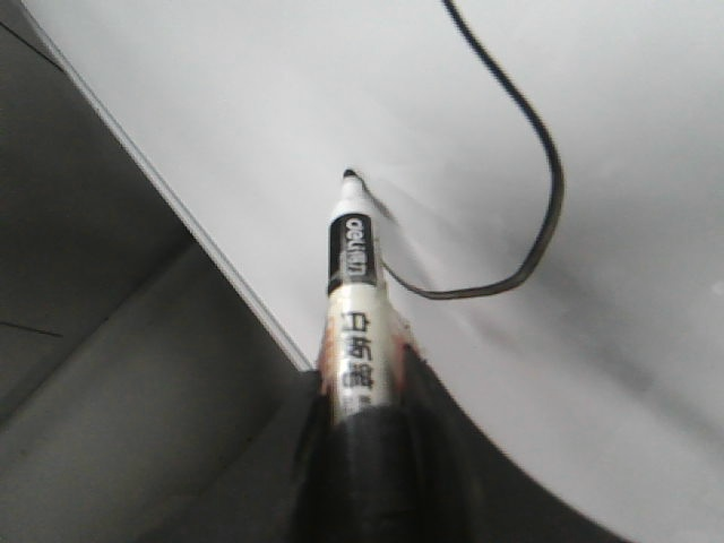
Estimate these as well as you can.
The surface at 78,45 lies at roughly 15.9 inches from the camera.
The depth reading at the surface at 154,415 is 45.1 inches.
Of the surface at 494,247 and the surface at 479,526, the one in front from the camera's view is the surface at 479,526.
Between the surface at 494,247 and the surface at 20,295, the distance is 42.8 inches.
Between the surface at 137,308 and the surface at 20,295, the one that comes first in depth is the surface at 20,295.
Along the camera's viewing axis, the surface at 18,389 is 45.8 inches out.
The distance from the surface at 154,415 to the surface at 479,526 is 47.3 inches.
